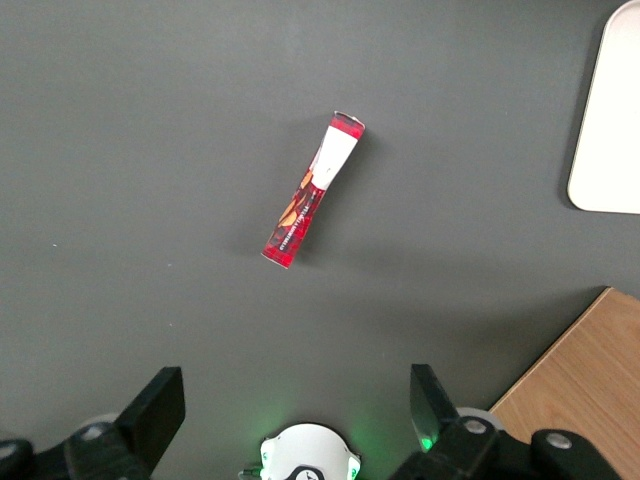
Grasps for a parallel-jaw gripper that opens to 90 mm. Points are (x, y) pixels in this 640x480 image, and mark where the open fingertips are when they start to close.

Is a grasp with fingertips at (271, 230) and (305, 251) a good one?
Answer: No

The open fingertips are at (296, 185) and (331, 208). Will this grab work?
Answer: Yes

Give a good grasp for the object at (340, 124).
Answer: [[302, 185], [329, 201]]

